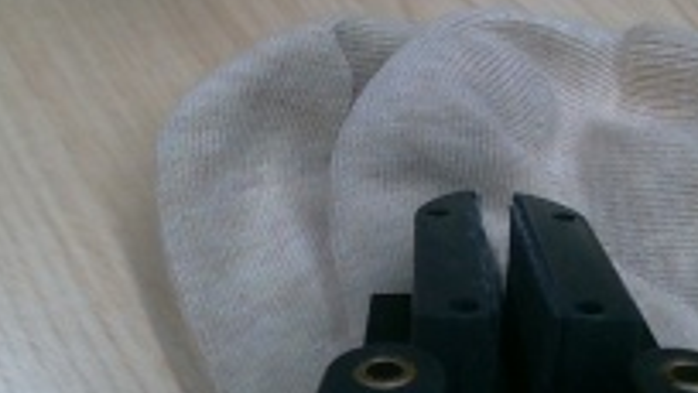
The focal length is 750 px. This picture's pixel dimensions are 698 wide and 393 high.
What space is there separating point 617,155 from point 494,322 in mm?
41

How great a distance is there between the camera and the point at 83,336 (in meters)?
0.109

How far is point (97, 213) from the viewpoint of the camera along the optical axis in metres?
0.119

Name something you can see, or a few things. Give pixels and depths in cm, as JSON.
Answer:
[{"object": "beige ankle sock", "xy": [597, 148], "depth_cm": 10.2}]

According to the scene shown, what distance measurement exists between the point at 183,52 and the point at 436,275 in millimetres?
77

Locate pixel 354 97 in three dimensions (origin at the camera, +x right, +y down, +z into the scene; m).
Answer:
(0.001, -0.014, 0.106)

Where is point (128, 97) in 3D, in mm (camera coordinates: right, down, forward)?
(-36, -16, 130)

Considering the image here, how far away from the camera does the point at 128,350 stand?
0.355 feet

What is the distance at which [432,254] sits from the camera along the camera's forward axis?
8.2cm

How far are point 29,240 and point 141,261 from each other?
1.7cm

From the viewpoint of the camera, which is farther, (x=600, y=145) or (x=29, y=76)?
(x=29, y=76)

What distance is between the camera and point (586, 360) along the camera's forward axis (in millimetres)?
69

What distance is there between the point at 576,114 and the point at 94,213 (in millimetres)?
74

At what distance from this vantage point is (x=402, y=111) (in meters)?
0.099

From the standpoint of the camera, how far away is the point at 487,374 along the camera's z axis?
7.1cm

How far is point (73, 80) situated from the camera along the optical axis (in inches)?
5.18

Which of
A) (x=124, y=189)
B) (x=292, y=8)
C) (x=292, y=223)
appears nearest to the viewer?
(x=292, y=223)
